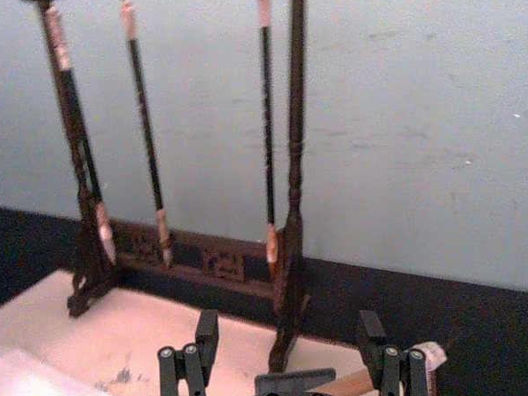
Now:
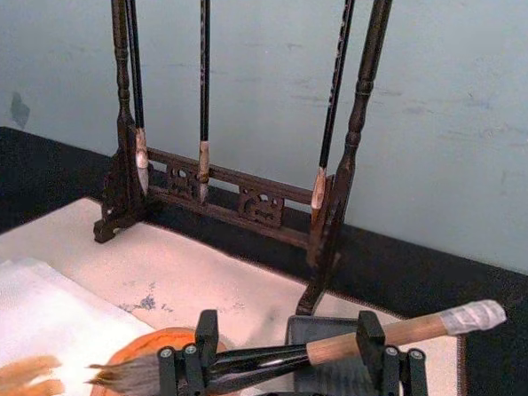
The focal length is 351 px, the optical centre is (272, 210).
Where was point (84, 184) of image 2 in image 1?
[55, 255]
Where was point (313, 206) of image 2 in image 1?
[270, 260]
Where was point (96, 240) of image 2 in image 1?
[71, 315]
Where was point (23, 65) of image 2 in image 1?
out of view
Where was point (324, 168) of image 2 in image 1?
[273, 223]
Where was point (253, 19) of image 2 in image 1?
[198, 80]
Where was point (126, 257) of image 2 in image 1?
[101, 330]
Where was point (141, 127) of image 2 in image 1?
[100, 201]
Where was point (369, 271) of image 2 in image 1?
[340, 306]
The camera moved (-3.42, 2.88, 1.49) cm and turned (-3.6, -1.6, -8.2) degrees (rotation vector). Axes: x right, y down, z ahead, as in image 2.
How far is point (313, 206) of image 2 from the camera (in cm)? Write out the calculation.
Match in image 1: (270, 260)
Lens distortion: small
Corrected for the turn = (270, 260) rotated by (3.6, 1.6, 8.2) degrees = (274, 238)
Shift in x = 274 - 313 = -39 px
Pixels from centre = 274 - 272 = 2 px
Depth = (focal length * move right - pixels from centre * move ahead) / shift = (351 * (-3.42) - 2 * 1.49) / (-39) = (-1200.42 - 2.98) / (-39) = -1203.4 / (-39) = 30.9 cm
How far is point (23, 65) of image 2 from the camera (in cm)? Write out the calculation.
Match in image 1: out of view, so can't triangulate
Depth by eye: about 66.3 cm
